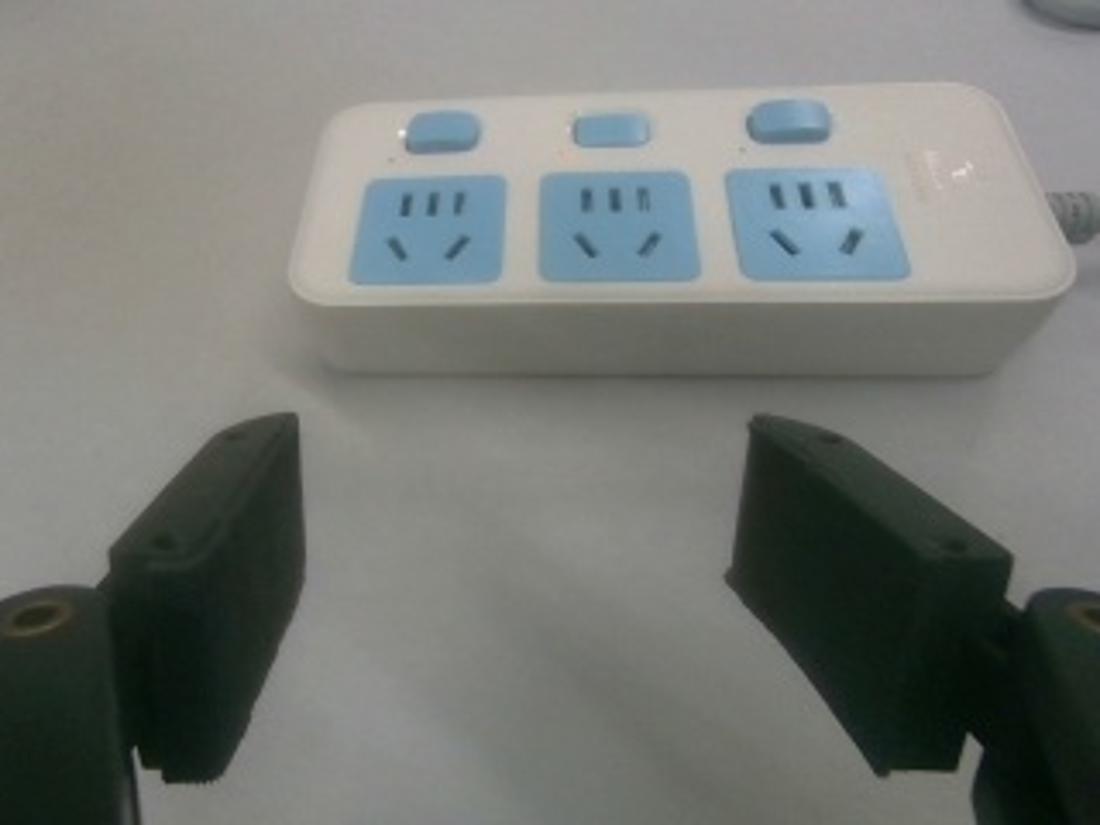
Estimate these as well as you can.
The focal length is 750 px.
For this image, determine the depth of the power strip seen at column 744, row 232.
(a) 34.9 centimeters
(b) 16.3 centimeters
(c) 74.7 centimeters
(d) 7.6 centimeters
b

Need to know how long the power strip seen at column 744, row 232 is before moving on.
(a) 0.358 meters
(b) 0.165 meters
b

